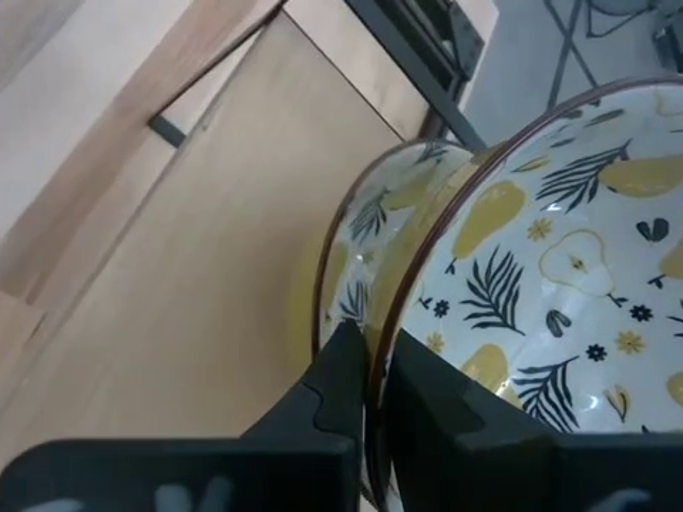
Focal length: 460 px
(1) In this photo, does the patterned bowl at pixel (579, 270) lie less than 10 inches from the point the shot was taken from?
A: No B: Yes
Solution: B: Yes
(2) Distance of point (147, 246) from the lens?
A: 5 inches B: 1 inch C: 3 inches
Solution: A: 5 inches
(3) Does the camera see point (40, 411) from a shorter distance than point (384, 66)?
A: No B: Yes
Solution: B: Yes
